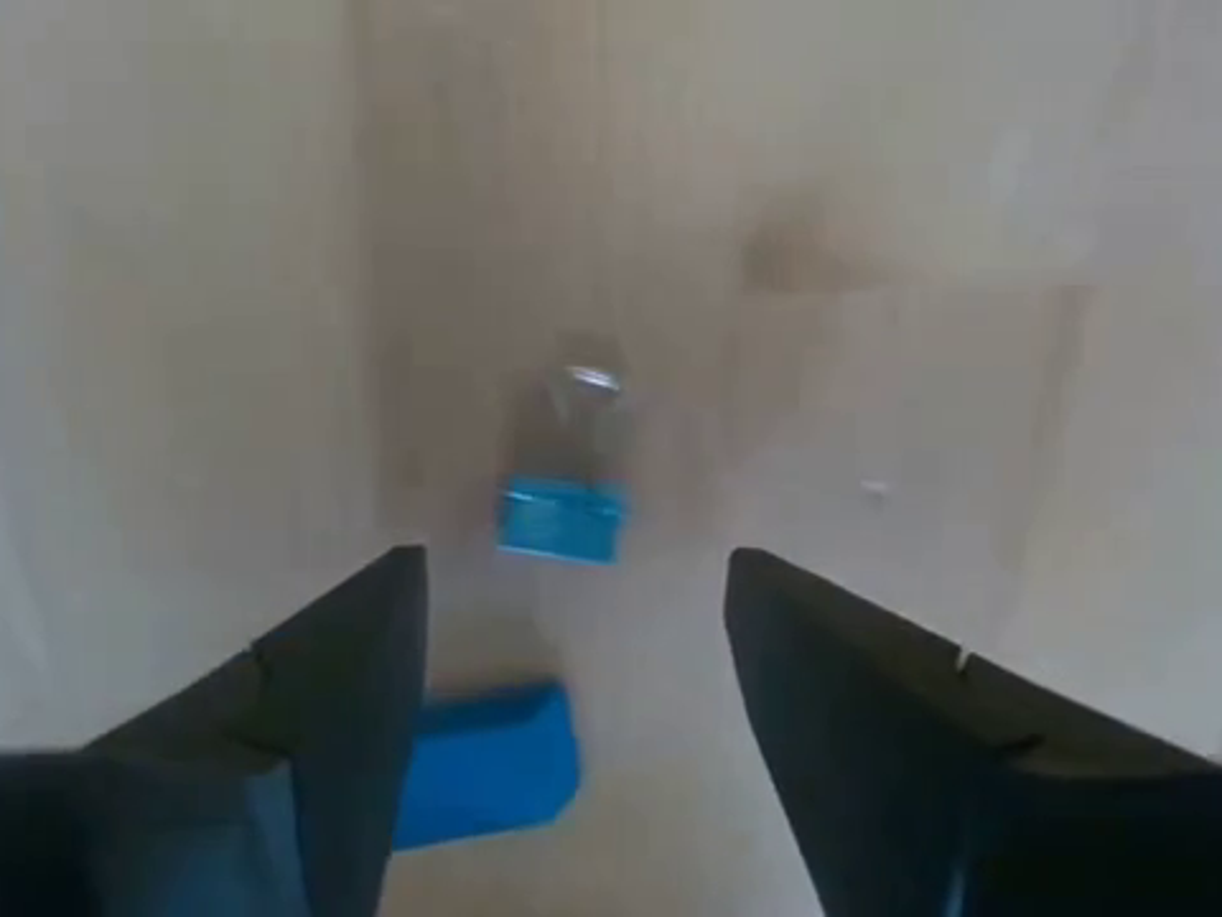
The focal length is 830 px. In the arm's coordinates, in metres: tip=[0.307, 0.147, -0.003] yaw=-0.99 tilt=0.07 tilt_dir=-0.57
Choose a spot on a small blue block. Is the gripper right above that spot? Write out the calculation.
Small blue block: at (561, 518)
Spot straight below the gripper: (582, 574)
Offset right in the picture ≈ -0.003 m
Offset up in the picture ≈ 0.009 m
Picture right, in the arm's axes = (cos(yaw), sin(yaw)) = (cos(-0.99), sin(-0.99)) = (0.549, -0.836)
Picture up, in the arm's axes = (-sin(yaw), cos(yaw)) = (0.836, 0.549)
Move = offset right × picture right + offset up × picture up = -0.003 × (0.549, -0.836) + 0.009 × (0.836, 0.549) = (0.006, 0.007) m
Target = tip + move = (0.307, 0.147) + (0.006, 0.007) = (0.313, 0.154) m
Distance to move = √(0.006² + 0.007²) = 0.009 m
Lined up (within 0.02 m)? 0.009 < 0.02, so yes
